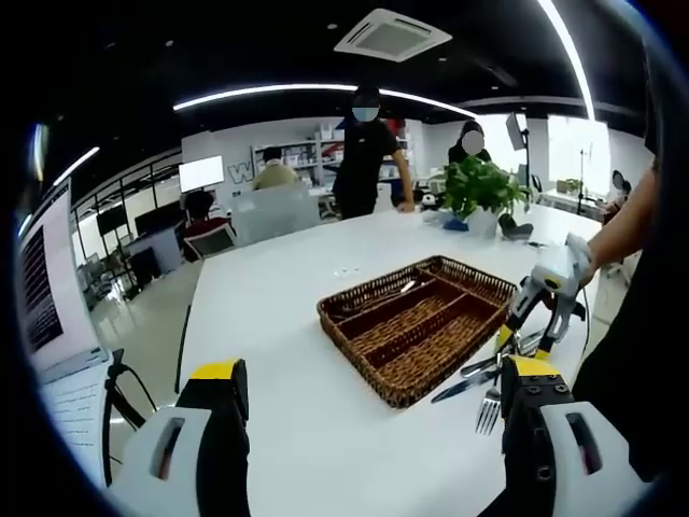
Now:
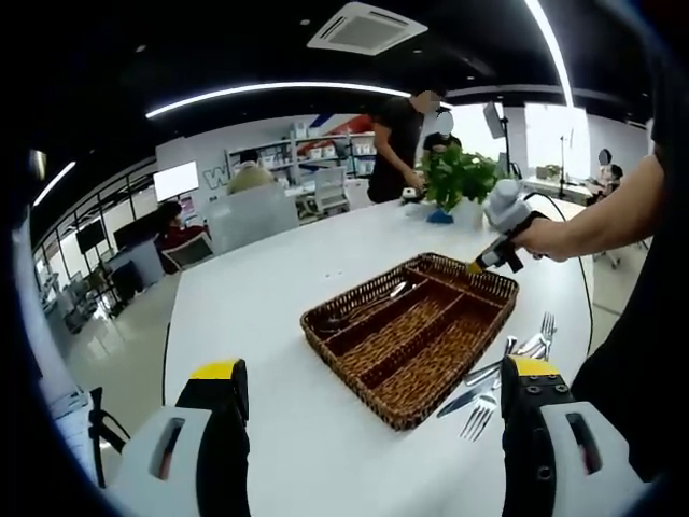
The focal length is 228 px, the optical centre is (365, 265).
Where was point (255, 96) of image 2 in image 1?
[282, 95]
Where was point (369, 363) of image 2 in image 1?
[375, 346]
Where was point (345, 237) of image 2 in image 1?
[363, 237]
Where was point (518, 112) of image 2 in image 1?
[541, 124]
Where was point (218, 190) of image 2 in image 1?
[241, 185]
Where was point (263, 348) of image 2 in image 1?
[279, 329]
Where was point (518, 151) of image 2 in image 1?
[539, 163]
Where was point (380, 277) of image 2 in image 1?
[392, 274]
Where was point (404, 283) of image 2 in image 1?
[414, 281]
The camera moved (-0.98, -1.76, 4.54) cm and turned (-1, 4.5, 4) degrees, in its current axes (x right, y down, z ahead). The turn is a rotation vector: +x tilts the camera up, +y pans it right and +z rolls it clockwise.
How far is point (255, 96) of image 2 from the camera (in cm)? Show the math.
In image 1: (282, 95)
Lens distortion: too large to triangulate
Estimated depth ~ 328.9 cm
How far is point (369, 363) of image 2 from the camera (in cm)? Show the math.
In image 1: (375, 346)
Lens distortion: too large to triangulate
Estimated depth ~ 32.6 cm
